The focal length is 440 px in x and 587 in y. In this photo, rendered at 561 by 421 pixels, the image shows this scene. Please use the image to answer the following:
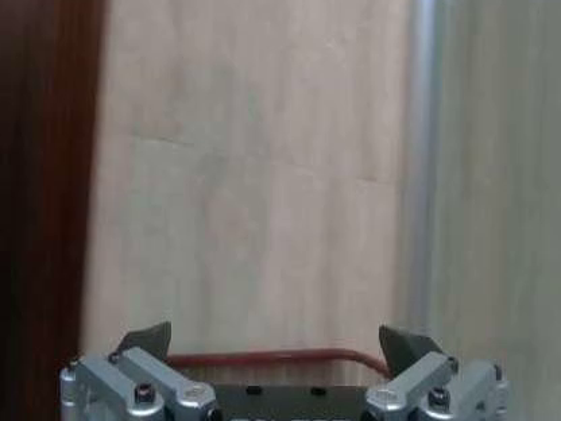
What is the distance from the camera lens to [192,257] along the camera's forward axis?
1.624 ft

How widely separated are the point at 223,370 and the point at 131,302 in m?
0.13

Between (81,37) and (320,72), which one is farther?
(320,72)

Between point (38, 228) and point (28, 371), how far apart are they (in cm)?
10.2

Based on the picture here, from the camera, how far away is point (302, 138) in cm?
58.0

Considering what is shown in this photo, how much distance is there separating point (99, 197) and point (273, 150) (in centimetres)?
21.5

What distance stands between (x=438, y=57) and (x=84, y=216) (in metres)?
0.52

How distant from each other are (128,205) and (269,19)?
0.24 metres

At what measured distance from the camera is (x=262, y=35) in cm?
54.1

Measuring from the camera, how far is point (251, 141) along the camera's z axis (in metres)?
0.54

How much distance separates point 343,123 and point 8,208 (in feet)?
1.37

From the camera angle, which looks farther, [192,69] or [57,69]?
[192,69]

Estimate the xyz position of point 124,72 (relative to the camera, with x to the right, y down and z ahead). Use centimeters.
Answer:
(-16.4, -10.9, 44.9)

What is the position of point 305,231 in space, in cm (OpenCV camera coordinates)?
(3.1, 2.0, 58.4)

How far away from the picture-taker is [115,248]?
44.9 centimetres

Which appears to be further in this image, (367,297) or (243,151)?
(367,297)

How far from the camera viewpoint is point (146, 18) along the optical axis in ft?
1.51

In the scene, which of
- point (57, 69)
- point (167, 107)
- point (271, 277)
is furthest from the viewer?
point (271, 277)

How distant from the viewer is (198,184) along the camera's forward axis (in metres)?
0.50

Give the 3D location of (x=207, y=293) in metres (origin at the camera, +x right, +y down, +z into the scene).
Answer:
(-0.086, 0.072, 0.507)

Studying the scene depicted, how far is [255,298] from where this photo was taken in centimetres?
54.2

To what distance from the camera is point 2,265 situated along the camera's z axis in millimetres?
400

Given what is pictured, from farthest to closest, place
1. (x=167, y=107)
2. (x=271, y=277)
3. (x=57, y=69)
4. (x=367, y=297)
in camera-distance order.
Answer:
1. (x=367, y=297)
2. (x=271, y=277)
3. (x=167, y=107)
4. (x=57, y=69)
